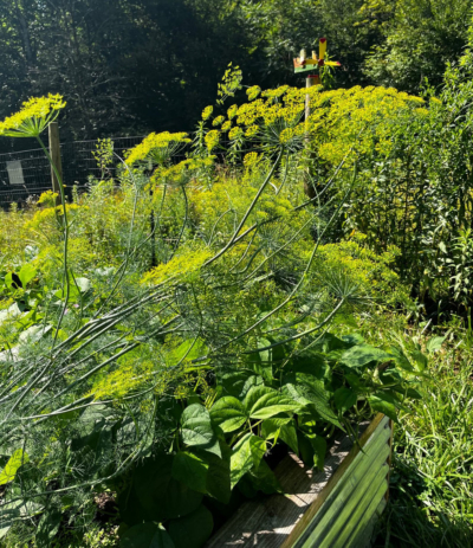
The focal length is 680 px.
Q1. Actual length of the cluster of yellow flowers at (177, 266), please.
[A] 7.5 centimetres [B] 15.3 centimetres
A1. B

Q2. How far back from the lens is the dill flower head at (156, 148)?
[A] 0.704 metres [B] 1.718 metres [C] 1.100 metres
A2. B

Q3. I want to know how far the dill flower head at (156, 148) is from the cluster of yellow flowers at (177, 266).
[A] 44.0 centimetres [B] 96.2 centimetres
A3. A

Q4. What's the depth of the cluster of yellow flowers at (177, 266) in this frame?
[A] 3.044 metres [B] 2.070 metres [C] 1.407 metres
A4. C

